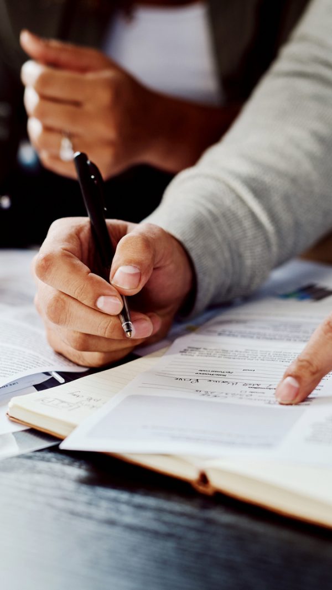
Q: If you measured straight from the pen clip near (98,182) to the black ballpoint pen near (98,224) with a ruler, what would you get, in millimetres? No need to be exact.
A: 34
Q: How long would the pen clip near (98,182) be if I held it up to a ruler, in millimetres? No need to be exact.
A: 40
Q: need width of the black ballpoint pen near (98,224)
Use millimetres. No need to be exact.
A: 10
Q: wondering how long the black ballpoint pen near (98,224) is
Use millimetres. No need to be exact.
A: 130
